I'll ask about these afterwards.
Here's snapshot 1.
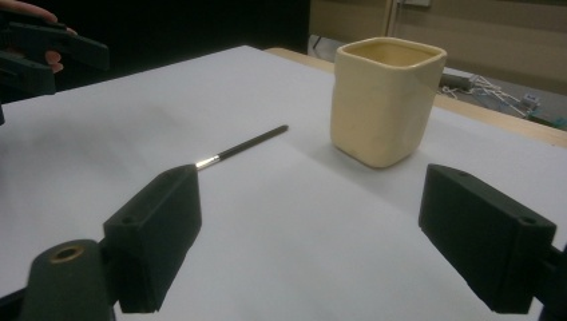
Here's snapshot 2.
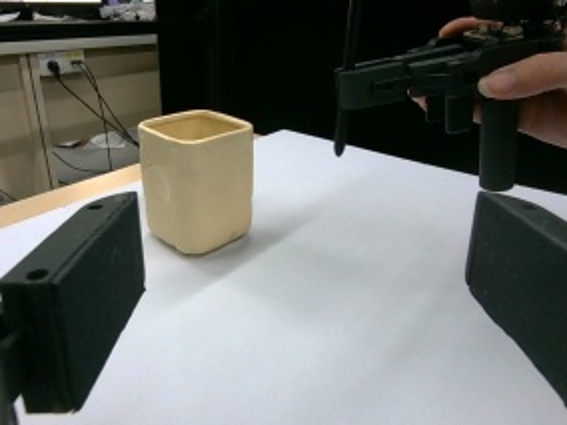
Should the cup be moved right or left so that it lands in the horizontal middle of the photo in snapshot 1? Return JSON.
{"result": "left"}
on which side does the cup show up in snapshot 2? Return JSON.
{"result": "left"}
